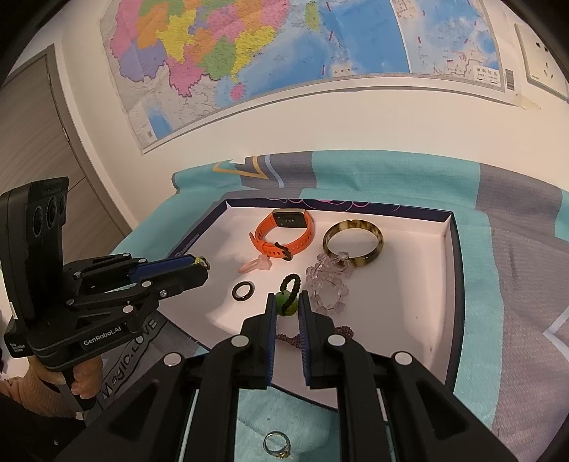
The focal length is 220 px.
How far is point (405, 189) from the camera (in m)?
0.263
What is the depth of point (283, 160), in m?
0.348
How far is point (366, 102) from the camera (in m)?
0.231
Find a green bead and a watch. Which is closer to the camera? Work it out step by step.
Green bead: at (281, 297), depth ~ 12.3 cm
Watch: at (281, 217), depth ~ 25.5 cm
Comparison: 12.3 < 25.5
Closer: green bead
